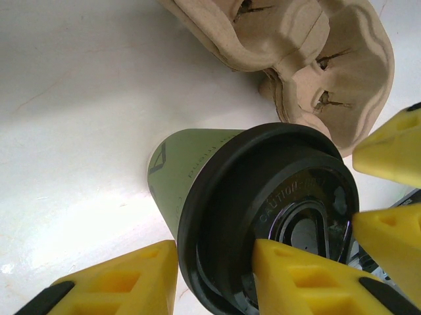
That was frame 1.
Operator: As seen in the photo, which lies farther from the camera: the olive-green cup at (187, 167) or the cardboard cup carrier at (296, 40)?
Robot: The cardboard cup carrier.
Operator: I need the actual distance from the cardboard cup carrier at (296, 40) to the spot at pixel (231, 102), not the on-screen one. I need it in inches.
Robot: Around 2.7 in.
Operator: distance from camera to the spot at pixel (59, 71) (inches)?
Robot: Around 6.0 in.
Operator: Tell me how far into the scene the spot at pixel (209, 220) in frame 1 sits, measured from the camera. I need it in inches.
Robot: Around 3.7 in.
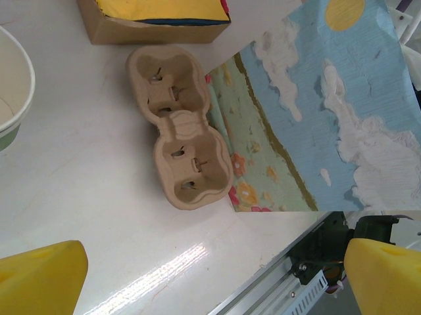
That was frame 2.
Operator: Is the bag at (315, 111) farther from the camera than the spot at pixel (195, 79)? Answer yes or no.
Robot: No.
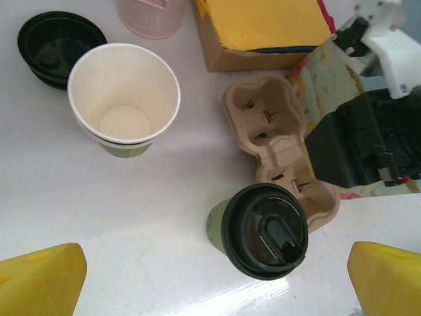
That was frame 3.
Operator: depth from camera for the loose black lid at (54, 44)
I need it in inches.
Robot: Around 12.1 in.
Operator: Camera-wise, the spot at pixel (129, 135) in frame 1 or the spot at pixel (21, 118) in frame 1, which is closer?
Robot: The spot at pixel (21, 118) in frame 1.
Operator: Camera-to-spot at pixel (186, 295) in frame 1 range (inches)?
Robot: Around 9.1 in.
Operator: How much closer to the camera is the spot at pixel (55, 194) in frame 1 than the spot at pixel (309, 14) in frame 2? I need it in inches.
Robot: 2.6 in.
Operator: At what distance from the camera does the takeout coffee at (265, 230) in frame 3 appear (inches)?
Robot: Around 9.2 in.
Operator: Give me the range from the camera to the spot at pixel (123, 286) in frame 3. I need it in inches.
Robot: Around 11.7 in.
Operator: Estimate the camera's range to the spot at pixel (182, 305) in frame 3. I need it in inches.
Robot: Around 12.3 in.
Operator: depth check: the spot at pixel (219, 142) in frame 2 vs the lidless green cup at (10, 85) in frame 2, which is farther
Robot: The spot at pixel (219, 142) in frame 2.
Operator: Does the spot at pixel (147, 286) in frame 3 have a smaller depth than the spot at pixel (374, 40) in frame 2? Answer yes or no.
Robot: No.
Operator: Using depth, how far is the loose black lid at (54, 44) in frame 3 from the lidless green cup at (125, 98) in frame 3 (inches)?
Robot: Around 4.2 in.
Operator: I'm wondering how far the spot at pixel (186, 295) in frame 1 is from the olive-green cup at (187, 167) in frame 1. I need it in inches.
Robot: Around 6.4 in.
